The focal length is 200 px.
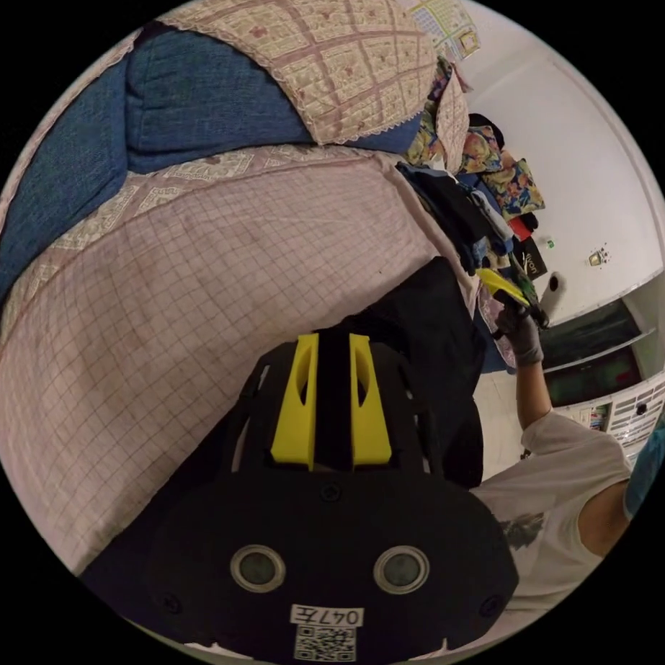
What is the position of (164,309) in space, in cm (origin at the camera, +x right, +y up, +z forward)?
(-21.8, 3.1, 21.0)

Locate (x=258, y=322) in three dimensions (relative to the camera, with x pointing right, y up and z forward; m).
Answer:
(-0.103, 0.014, 0.274)

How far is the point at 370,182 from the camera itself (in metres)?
0.554

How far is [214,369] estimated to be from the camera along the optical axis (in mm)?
228

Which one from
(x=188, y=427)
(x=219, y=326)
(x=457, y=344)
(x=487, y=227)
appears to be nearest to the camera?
(x=188, y=427)

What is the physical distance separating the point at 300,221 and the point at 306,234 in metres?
0.034

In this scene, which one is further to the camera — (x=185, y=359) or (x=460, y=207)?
(x=460, y=207)

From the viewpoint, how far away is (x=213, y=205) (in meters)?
0.282

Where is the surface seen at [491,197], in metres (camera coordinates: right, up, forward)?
(1.787, 1.539, 1.579)

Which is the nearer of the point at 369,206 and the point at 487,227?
the point at 369,206

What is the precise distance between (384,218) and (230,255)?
0.441m

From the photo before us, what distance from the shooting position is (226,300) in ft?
0.846

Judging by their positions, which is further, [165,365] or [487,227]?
[487,227]

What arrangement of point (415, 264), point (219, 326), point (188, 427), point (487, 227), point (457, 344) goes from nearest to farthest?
point (188, 427) < point (219, 326) < point (457, 344) < point (415, 264) < point (487, 227)

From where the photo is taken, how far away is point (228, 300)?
0.848 ft

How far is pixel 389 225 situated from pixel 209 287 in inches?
19.37

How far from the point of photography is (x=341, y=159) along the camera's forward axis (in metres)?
0.524

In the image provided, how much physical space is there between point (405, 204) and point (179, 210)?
0.674 meters

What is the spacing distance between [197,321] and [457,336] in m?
0.530

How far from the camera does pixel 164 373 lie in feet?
0.633

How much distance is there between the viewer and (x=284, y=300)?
11.91 inches

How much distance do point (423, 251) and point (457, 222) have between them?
0.221 meters

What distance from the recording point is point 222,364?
0.770ft
